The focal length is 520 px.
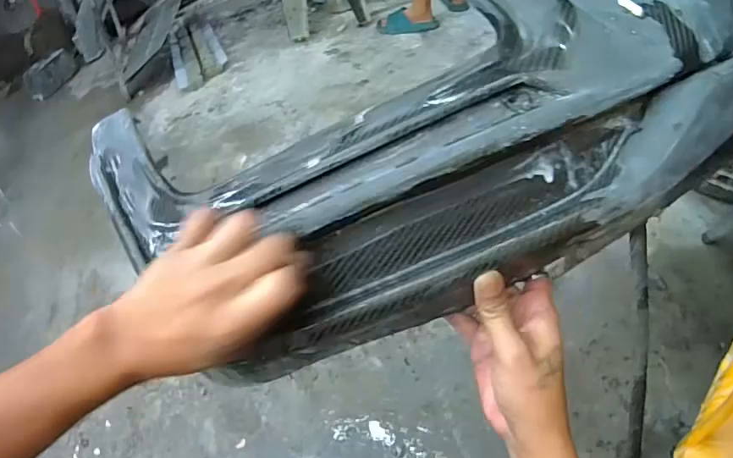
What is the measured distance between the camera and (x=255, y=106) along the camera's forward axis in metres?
1.991

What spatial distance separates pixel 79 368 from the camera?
0.283m

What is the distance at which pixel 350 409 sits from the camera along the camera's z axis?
995 mm

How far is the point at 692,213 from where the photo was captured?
3.944 feet

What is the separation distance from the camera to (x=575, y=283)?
1137 millimetres

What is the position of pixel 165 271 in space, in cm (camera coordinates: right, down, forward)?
(-12.7, 2.5, 30.8)

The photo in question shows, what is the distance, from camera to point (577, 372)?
3.248 ft

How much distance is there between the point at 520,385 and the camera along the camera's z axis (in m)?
0.321

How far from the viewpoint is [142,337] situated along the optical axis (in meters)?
0.294

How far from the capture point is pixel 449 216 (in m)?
0.344
